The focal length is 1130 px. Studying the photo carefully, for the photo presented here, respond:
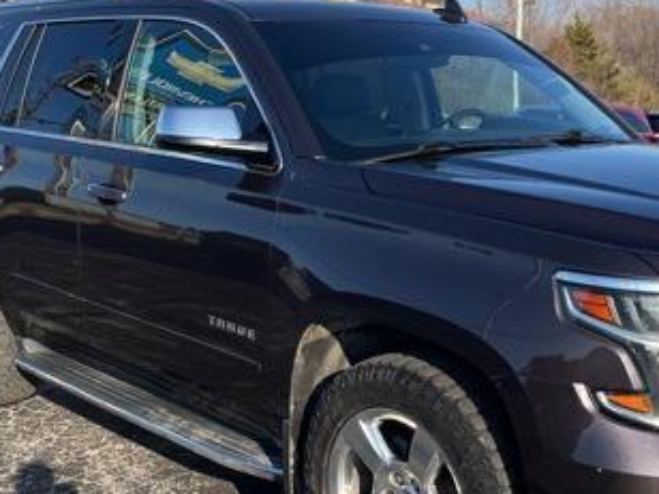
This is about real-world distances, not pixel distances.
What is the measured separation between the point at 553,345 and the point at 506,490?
428 mm

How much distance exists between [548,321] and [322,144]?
3.93ft

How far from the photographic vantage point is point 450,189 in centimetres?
323

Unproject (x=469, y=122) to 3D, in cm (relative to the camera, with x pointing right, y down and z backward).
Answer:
(51, -45, -412)

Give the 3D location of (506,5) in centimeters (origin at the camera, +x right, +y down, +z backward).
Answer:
(752, -1026, -4830)

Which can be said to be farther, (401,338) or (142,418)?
(142,418)

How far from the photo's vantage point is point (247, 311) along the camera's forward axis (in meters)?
3.76

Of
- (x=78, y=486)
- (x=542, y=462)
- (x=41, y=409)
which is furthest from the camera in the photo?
(x=41, y=409)

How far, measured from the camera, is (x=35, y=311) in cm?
515

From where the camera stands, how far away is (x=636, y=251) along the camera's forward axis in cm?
274

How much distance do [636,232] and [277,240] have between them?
4.10 ft

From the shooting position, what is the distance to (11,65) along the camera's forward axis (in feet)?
18.1

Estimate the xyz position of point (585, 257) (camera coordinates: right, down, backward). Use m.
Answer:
(0.64, 0.03, -2.79)

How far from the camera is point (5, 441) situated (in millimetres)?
5280

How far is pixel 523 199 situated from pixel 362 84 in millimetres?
1179

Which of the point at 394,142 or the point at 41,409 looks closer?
the point at 394,142

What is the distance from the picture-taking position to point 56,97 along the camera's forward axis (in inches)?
199

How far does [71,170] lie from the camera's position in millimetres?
4734

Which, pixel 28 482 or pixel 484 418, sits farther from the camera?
pixel 28 482

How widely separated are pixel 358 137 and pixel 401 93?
411 millimetres

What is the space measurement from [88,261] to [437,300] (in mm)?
2017

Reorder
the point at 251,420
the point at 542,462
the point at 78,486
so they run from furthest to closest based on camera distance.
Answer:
the point at 78,486 > the point at 251,420 > the point at 542,462

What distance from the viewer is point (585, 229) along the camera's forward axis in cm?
287
